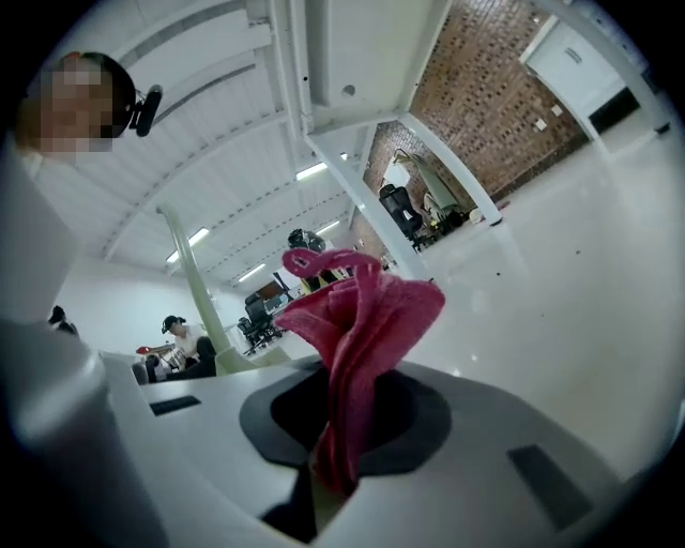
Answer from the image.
the spot at pixel column 324, row 222 behind the spot at pixel column 313, row 126 (depth):
547 cm
Euclidean the spot at pixel column 215, row 295–the spot at pixel column 399, row 168:
606 cm
which nearer the spot at pixel column 215, row 295 vs the spot at pixel column 399, row 168:
The spot at pixel column 399, row 168
the spot at pixel column 244, row 289 to the spot at pixel column 269, row 142 depth separation:
407 cm
depth to the spot at pixel column 208, row 267:
419 cm
